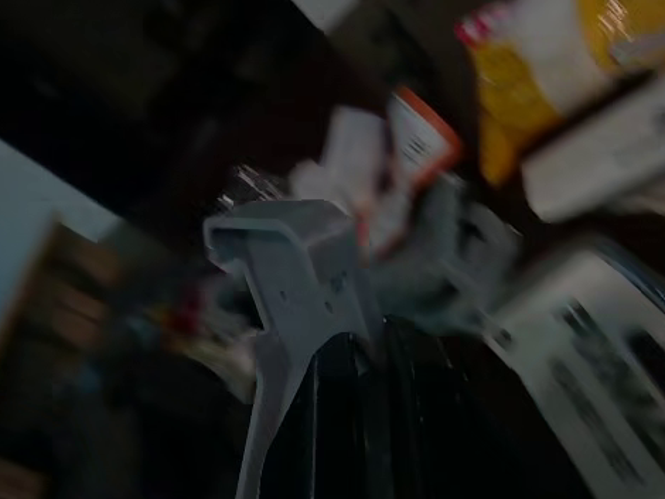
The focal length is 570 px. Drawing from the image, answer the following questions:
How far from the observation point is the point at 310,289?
0.394ft

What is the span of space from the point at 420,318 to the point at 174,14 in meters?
0.76

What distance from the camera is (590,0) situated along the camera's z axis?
23.6 centimetres

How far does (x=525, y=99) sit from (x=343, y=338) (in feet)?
0.62

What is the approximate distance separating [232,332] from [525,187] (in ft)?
0.50

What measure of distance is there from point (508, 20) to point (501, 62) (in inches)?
0.76

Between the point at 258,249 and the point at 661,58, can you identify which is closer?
the point at 258,249

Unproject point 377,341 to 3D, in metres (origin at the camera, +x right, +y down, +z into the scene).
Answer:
(0.008, 0.018, 0.109)

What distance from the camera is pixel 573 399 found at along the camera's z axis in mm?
176

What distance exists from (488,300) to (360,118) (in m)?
0.14

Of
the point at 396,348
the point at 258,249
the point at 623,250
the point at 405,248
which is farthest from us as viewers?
the point at 405,248

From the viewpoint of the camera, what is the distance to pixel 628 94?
224 millimetres

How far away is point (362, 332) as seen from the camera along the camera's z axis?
0.361 ft

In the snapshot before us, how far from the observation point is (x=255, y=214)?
122 mm

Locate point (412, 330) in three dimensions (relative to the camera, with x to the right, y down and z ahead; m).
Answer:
(0.014, 0.014, 0.102)

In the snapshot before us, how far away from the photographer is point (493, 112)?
0.27 m

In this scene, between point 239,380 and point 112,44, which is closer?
point 239,380

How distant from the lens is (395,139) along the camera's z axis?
28.6 cm

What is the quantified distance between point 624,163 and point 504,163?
5.9 cm

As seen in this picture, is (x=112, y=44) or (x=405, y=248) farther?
(x=112, y=44)

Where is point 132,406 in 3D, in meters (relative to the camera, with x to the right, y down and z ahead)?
(-0.069, 0.054, 0.194)

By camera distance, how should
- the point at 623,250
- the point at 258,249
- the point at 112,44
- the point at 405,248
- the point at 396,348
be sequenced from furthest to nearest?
the point at 112,44 > the point at 405,248 > the point at 623,250 > the point at 258,249 > the point at 396,348

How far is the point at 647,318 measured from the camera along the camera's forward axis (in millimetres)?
173
